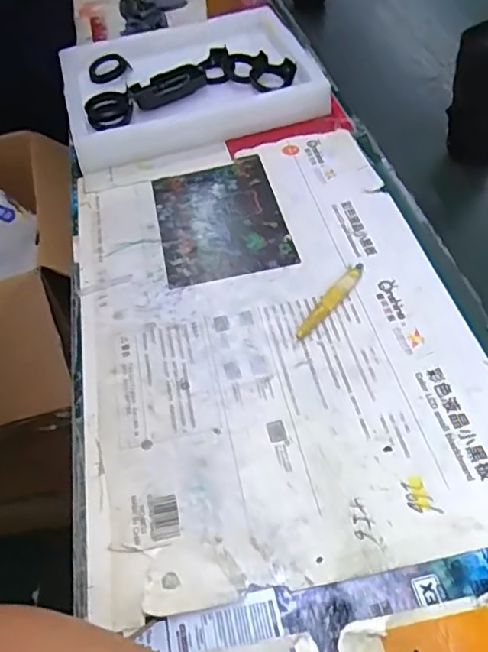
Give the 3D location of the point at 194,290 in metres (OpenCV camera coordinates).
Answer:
(-0.053, -0.039, 0.620)

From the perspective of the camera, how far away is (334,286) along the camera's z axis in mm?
592

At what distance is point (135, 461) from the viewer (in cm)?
49.5

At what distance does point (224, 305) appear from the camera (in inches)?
23.68

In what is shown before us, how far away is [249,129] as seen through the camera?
798mm

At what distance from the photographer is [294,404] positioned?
516 mm

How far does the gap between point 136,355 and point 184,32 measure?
2.109 ft

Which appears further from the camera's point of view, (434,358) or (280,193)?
(280,193)

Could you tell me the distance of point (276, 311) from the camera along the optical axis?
0.587 m

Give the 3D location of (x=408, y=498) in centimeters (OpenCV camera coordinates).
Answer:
(12.8, 13.4, 45.8)

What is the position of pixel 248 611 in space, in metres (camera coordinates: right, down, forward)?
(0.003, 0.202, 0.415)

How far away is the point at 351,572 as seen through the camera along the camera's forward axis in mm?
425

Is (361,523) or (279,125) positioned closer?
(361,523)

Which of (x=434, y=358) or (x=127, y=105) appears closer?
(x=434, y=358)

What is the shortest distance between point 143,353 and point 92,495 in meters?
0.148

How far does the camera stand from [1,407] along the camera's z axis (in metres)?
0.741

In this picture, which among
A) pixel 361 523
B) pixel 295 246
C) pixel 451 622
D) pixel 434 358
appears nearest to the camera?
pixel 451 622

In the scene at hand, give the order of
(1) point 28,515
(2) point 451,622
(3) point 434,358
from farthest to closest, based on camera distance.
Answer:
(1) point 28,515 → (3) point 434,358 → (2) point 451,622

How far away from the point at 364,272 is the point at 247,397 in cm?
19.1

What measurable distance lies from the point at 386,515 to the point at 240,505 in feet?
0.368

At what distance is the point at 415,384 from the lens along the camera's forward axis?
20.53 inches

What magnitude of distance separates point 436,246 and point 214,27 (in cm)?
59.9

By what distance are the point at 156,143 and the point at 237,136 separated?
11.3 centimetres
